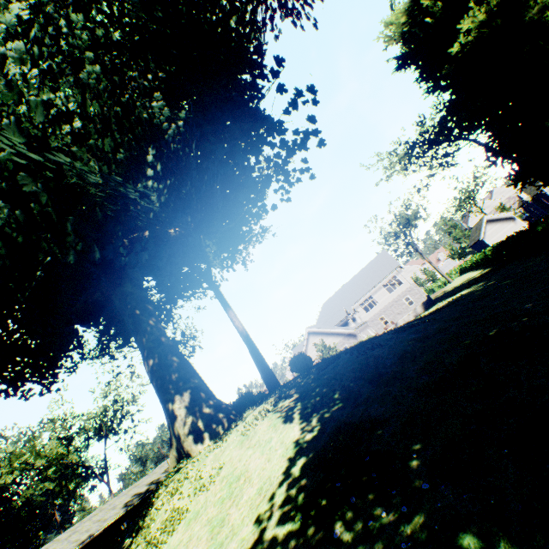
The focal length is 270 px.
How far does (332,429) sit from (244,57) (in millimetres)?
13551

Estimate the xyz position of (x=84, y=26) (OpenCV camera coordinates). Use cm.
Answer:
(-679, -887, 980)

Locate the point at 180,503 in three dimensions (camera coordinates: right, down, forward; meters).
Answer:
(-3.04, 7.42, 8.88)

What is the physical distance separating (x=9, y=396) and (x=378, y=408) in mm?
17927

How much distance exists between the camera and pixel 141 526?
9.77 metres

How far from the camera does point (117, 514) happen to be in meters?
31.4

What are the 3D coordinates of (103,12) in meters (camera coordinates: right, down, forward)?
(-5.96, -9.13, 9.56)

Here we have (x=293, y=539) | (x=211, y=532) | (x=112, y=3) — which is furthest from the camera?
(x=112, y=3)

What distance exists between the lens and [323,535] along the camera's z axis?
3920mm

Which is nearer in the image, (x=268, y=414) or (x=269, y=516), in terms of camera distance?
(x=269, y=516)

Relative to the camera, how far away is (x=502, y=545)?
94.5 inches

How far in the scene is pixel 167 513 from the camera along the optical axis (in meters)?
8.98

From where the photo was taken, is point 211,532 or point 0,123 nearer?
point 211,532

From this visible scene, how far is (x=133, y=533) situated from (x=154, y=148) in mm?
14132

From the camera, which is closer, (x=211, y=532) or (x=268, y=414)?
(x=211, y=532)

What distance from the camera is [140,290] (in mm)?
16047

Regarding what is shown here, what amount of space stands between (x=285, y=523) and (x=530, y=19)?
29309 mm

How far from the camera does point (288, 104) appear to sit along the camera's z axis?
1331 centimetres

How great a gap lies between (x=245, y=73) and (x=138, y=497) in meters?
45.2

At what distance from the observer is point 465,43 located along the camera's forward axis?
20266 millimetres

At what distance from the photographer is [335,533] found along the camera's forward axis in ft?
12.2

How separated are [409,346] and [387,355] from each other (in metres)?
0.80

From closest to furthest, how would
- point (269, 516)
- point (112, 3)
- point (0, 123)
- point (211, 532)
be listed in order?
1. point (269, 516)
2. point (211, 532)
3. point (112, 3)
4. point (0, 123)
